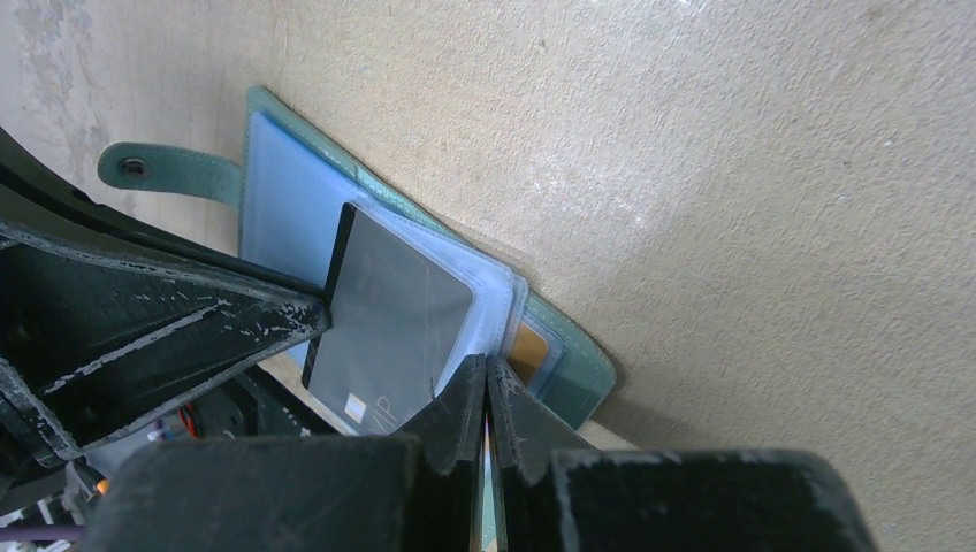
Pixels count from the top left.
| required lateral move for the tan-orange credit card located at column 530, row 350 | right |
